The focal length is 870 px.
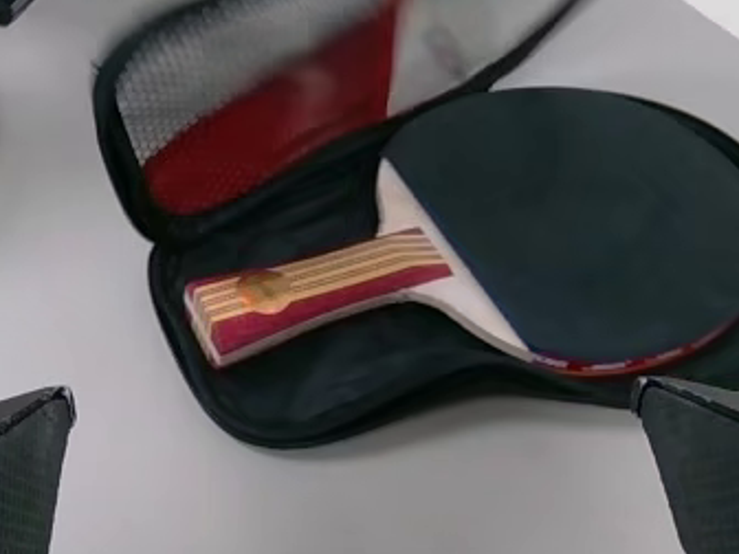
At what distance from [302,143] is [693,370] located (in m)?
0.16

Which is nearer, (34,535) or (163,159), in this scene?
(34,535)

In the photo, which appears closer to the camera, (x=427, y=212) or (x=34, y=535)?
(x=34, y=535)

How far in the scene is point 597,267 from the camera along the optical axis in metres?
0.34

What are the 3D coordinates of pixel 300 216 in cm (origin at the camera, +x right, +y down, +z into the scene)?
(-2.8, -2.3, 34.2)

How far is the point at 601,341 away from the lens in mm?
322

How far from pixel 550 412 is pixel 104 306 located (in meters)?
0.16

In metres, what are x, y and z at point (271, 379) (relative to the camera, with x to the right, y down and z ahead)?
(-0.034, 0.035, 0.293)

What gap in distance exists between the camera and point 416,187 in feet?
1.16

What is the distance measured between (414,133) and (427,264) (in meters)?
0.07

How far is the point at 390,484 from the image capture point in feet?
0.92

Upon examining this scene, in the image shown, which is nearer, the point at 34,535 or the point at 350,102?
the point at 34,535

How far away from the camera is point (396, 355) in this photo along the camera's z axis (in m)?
0.31

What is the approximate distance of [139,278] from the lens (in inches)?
12.48

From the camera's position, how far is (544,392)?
1.015 ft

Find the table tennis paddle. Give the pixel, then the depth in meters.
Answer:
(570,231), 0.354 meters

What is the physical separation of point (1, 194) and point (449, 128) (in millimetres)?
186

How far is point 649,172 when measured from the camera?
1.252ft

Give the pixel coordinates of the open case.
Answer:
[295, 416]
